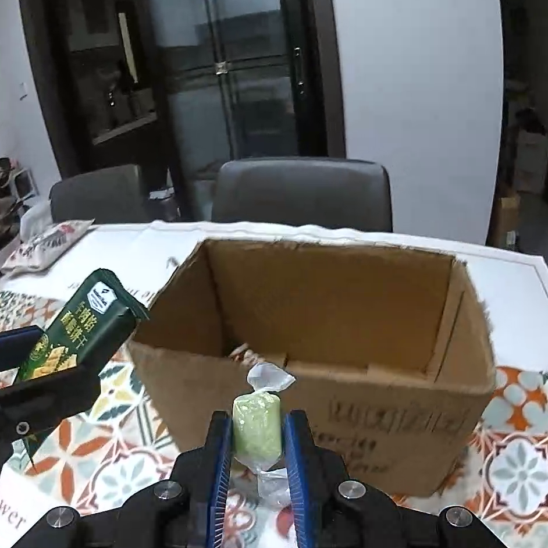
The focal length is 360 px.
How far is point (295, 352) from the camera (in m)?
0.383
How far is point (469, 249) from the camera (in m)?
0.539
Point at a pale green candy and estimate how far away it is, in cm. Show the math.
Pixel: (257, 413)
Opposite edges: (255, 392), (258, 472)
Apparent size = sqrt((258 - 255)**2 + (472 - 392)**2) = 80 px
Physical size ~ 2.8 cm
Distance from the camera = focal length * physical size / apparent size = 360 * 2.8 / 80 = 12.6 cm
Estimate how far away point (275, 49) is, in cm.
110.4
